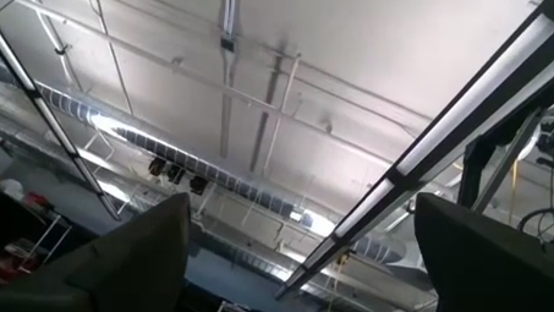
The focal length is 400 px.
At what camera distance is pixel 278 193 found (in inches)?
113.54

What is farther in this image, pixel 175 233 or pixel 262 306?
pixel 262 306

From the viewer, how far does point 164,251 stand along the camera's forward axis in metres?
0.09

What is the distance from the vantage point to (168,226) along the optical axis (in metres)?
0.09

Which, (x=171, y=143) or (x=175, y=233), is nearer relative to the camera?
(x=175, y=233)

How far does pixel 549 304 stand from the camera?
63 millimetres

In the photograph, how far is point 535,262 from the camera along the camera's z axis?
68mm

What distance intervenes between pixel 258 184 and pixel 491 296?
2.81 meters

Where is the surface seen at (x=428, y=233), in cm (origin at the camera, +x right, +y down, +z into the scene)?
(3.8, 1.9, 9.9)

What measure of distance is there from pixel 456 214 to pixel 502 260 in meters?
0.02

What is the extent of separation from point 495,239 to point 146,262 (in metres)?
0.07

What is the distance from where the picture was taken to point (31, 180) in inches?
162.07

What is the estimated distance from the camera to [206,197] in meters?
3.42

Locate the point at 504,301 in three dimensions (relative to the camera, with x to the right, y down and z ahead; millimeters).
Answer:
(42, 27, 74)

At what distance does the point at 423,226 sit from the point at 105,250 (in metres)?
0.07

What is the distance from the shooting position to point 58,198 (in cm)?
412.6
